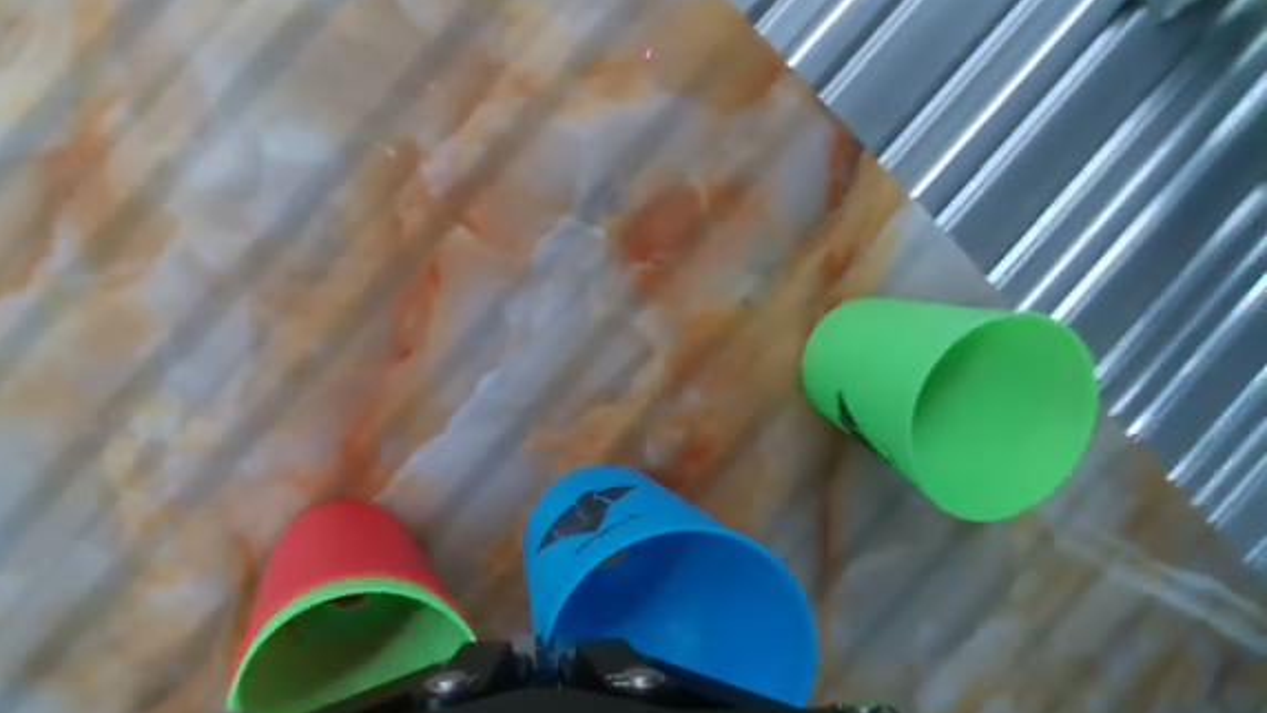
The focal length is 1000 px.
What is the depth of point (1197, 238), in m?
0.47
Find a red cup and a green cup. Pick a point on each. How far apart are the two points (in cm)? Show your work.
Red cup: at (353, 623), depth ≈ 38.3 cm
Green cup: at (960, 386), depth ≈ 40.9 cm
Difference across the image ≈ 25.8 cm
Depth difference = 40.9 - 38.3 = 2.6 cm
Straight-line distance = √(difference across the image² + depth difference²) = √(25.8² + 2.6²) = 25.9 cm
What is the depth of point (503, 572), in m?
0.41
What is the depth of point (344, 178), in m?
0.36
